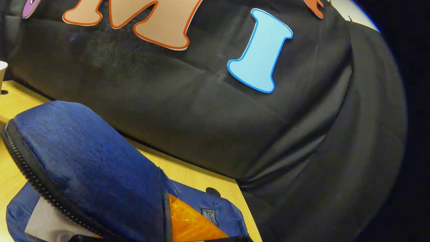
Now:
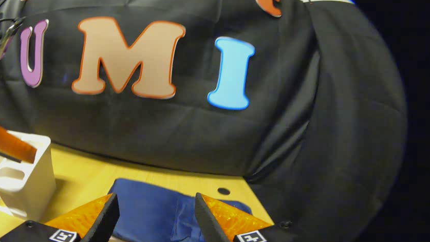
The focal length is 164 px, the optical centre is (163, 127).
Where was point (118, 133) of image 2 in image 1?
[99, 84]
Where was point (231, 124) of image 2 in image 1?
[247, 107]
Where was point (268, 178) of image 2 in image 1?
[263, 189]
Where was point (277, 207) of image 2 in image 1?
[260, 223]
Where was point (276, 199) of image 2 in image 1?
[262, 214]
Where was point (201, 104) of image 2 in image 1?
[216, 70]
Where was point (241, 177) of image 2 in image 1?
[235, 180]
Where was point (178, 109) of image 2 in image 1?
[185, 68]
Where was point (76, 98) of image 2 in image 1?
[63, 33]
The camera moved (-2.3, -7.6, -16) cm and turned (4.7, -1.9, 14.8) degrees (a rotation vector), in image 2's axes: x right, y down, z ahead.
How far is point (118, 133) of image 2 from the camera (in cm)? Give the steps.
In image 1: (99, 84)
Lens distortion: too large to triangulate
Estimated depth ≈ 58.5 cm
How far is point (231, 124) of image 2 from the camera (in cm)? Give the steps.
In image 1: (247, 107)
Lens distortion: too large to triangulate
Estimated depth ≈ 58.3 cm
